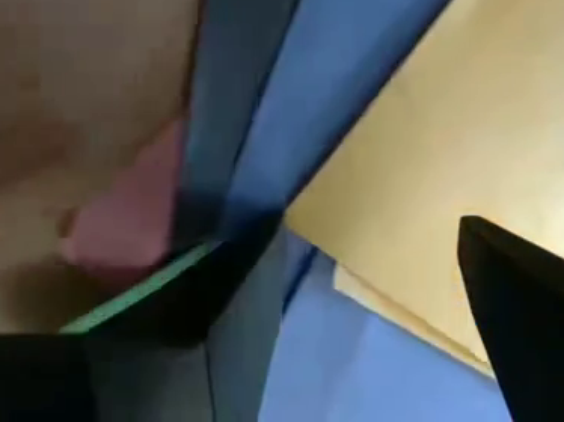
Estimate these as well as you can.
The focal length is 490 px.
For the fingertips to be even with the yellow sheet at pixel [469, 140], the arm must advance 0.044 m.
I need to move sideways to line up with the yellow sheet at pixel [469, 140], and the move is 0.031 m to the right.
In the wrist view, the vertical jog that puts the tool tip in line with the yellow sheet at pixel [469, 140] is 0.007 m up.
